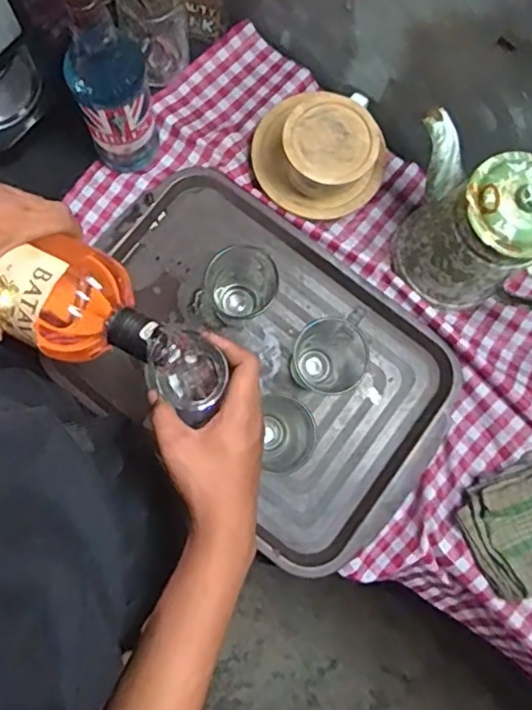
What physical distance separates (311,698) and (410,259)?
3.676 ft

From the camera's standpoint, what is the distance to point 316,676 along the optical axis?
140.8 centimetres

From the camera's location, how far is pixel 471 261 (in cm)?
57.8

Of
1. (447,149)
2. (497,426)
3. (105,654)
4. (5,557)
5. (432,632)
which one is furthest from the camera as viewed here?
(432,632)

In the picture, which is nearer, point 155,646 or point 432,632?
point 155,646

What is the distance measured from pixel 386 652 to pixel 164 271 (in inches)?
42.39

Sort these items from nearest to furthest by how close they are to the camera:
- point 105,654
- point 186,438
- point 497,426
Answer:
point 105,654, point 186,438, point 497,426

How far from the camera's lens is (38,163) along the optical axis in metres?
0.73

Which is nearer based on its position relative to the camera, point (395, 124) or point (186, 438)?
point (186, 438)

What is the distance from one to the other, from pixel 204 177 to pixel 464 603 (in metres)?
0.57

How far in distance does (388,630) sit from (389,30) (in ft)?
3.96

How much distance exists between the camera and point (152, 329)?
1.488 feet

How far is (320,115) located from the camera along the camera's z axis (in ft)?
2.02

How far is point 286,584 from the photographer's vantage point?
140.9 centimetres

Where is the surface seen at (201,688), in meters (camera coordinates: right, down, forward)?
(-0.044, 0.216, 0.425)

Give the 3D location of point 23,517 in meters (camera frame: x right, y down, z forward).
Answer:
(-0.133, 0.086, 0.335)

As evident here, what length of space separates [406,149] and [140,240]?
0.34 meters

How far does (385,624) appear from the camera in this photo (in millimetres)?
1376

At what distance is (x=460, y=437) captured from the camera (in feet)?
2.27

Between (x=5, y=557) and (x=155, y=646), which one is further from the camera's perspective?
(x=155, y=646)

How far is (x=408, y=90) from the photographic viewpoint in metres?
0.65

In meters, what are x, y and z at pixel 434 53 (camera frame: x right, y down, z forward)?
(0.168, -0.304, 0.581)

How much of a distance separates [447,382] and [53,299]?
0.45 m
